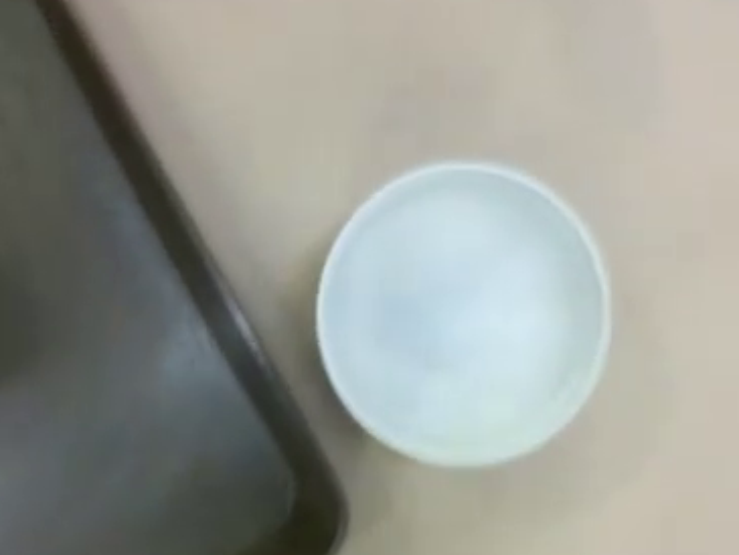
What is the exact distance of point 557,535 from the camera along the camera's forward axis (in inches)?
13.52

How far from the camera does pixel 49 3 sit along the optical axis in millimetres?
292

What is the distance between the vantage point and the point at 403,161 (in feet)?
1.082

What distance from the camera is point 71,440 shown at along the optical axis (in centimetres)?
29.7

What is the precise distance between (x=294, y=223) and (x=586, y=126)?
15.1cm

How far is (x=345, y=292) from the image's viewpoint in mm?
308

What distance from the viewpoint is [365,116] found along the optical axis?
0.327 metres

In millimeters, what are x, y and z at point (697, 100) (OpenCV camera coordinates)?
(176, -96, 360)

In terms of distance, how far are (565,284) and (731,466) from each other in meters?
0.156

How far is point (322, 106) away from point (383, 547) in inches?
8.05

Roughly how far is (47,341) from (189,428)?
0.073m

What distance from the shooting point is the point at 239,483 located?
30.7cm

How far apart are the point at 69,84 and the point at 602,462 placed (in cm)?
30.9

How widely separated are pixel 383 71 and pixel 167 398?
17.5 cm

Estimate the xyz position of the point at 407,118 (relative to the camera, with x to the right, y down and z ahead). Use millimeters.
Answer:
(18, -73, 330)

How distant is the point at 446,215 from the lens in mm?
320

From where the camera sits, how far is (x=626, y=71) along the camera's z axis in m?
0.352

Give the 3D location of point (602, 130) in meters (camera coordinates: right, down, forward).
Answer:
(0.116, -0.074, 0.349)
